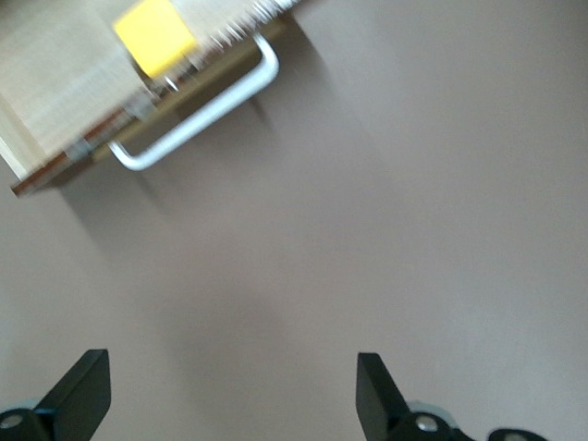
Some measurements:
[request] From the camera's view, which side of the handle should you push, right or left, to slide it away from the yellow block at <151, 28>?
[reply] left
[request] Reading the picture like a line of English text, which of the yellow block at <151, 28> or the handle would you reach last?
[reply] the handle
